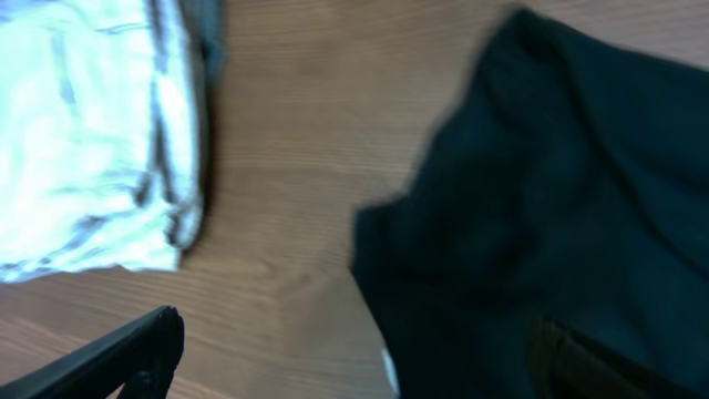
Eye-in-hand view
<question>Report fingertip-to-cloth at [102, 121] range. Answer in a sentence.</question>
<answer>The gap between the jaw tips and the cloth at [102, 121] is about 32.3 cm.</answer>
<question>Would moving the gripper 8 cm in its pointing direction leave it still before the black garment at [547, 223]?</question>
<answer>Yes</answer>
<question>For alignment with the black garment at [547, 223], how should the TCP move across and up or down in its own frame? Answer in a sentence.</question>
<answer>To center the black garment at [547, 223] on the tool axis, the gripper moves 13.5 cm right and 5.3 cm down.</answer>
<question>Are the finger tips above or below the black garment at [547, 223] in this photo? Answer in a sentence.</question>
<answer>In the photo, the finger tips are below the black garment at [547, 223].</answer>
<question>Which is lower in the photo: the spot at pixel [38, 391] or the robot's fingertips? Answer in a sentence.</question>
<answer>The spot at pixel [38, 391] is lower in the photo.</answer>
